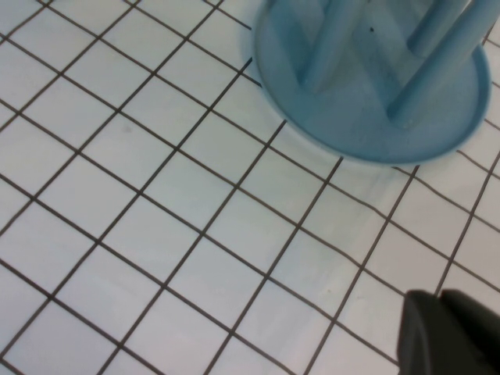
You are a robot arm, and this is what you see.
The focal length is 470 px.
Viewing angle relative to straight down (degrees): 25
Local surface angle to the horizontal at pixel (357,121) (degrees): 1
